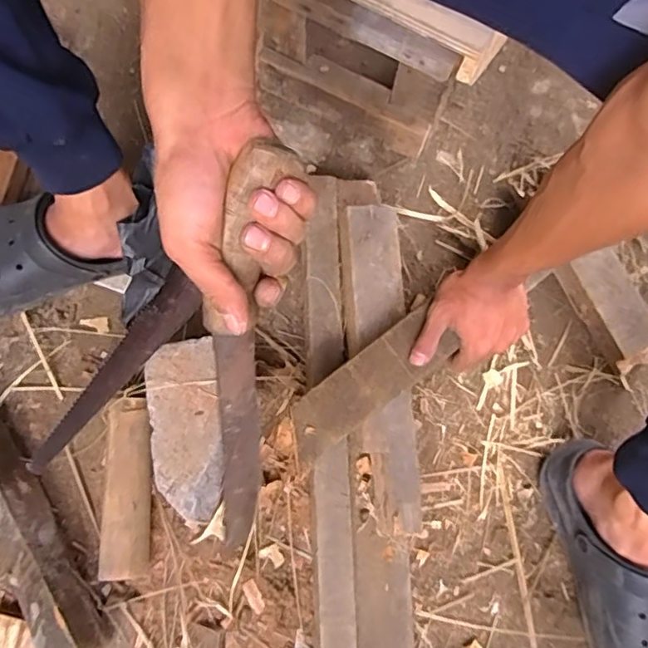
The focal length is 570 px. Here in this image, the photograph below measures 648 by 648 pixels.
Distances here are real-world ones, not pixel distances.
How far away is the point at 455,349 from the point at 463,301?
55 millimetres

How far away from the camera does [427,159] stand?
2.460 ft

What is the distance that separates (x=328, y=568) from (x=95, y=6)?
783 millimetres

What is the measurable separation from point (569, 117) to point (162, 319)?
59.7 centimetres

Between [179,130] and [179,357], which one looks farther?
[179,357]

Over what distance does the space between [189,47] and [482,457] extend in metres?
0.538

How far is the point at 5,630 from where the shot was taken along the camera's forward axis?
58.5 cm

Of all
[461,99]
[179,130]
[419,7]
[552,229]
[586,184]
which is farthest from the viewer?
[461,99]

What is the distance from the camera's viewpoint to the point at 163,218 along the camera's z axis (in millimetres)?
300

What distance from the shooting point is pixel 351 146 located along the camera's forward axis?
0.753 m

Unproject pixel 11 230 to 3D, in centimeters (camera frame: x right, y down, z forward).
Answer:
(-32.7, -9.8, 59.7)

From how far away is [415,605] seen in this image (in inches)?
24.72

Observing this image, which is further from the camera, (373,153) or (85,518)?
(373,153)

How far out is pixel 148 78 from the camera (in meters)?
0.296

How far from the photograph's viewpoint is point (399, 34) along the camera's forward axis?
0.563 metres

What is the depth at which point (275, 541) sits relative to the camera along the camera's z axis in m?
0.630

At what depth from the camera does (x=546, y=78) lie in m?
0.788

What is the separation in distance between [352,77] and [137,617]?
66.6cm

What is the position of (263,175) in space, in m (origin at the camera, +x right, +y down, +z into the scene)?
(-0.032, -0.080, 0.308)

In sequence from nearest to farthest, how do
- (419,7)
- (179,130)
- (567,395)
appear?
1. (179,130)
2. (419,7)
3. (567,395)

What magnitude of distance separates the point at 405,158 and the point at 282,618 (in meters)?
0.570

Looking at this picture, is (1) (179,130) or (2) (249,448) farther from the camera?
(2) (249,448)

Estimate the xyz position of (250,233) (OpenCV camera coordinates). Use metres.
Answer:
(-0.041, -0.050, 0.316)
